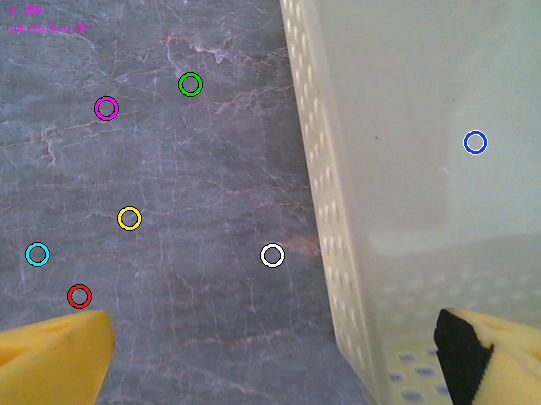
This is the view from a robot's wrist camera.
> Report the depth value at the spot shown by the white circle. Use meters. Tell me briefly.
Roughly 0.184 metres from the viewpoint.
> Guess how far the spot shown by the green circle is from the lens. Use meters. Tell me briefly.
Maybe 0.191 metres.
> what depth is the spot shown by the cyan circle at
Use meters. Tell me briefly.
Looks like 0.178 metres.
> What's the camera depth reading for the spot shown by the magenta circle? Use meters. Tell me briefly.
Around 0.189 metres.
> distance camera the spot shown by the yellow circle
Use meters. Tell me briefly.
Depth: 0.181 metres.
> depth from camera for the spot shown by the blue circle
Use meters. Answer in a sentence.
The camera is 0.199 metres from the spot shown by the blue circle.
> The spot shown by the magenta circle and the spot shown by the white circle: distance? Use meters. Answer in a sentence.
It's about 0.126 metres.
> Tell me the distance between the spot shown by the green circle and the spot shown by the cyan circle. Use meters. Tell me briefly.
~0.126 metres
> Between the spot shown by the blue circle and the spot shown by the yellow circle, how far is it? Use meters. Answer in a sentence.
It's about 0.207 metres.
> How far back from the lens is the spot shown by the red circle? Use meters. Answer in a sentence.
I'd say 0.177 metres.
